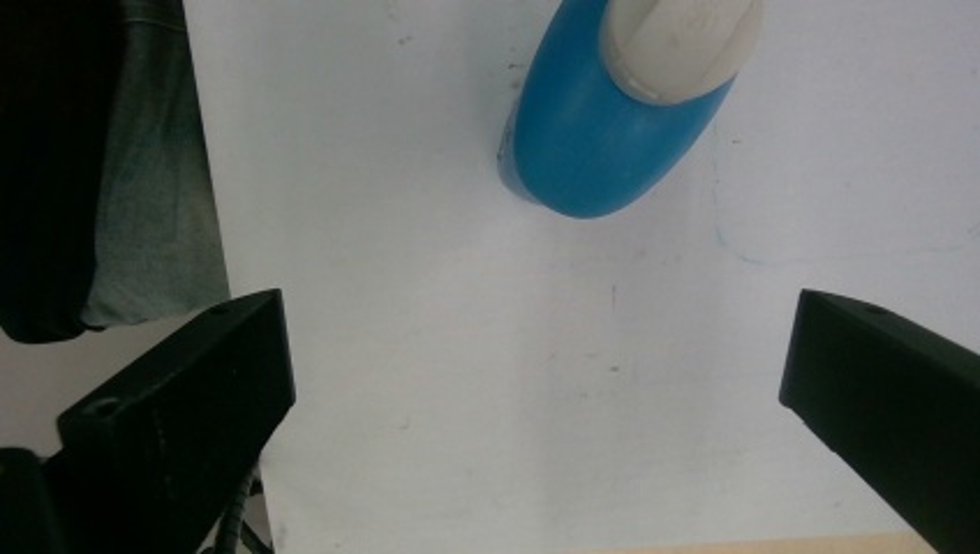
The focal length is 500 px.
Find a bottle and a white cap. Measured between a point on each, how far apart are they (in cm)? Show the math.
Bottle: at (639, 58), depth ≈ 11.1 cm
White cap: at (678, 42), depth ≈ 10.7 cm
Gap across the image ≈ 0.8 cm
Depth gap = 11.1 − 10.7 = 0.4 cm
Straight-line distance = √(gap across the image² + depth gap²) = √(0.8² + 0.4²) = 0.9 cm
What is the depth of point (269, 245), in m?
0.300
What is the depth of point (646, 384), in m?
0.319
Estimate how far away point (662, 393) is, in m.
0.320
